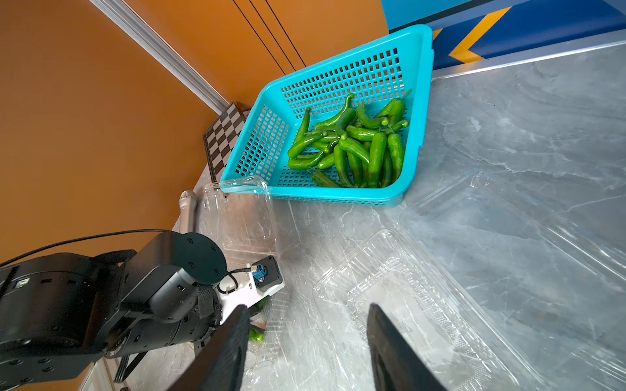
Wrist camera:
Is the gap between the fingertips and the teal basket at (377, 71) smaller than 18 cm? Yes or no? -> no
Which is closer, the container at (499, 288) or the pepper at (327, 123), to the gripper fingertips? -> the container
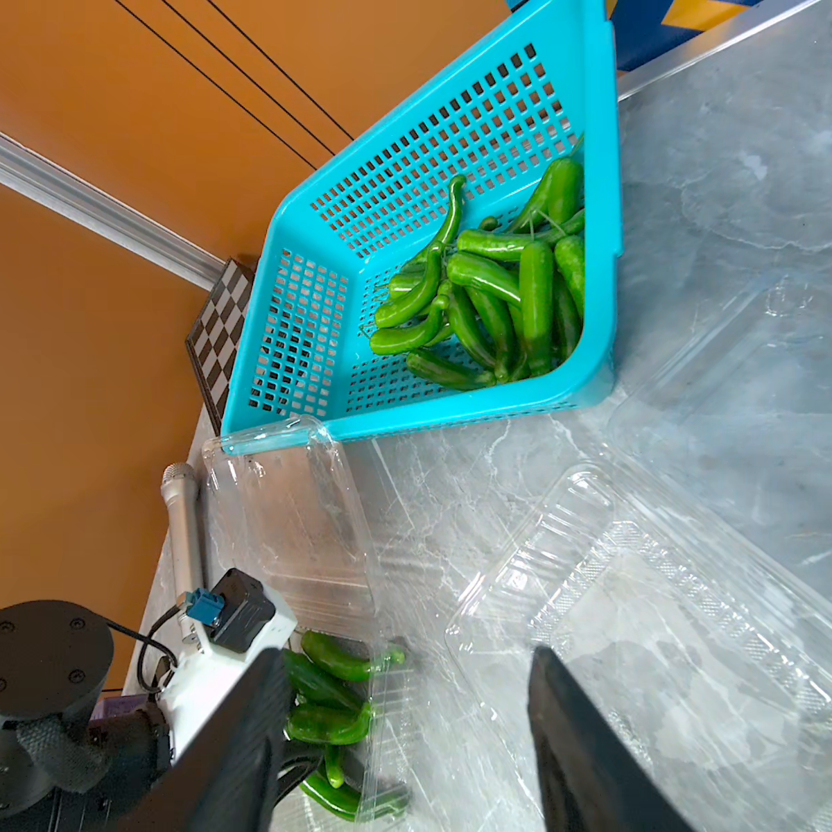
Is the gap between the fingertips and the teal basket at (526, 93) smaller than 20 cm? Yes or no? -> no
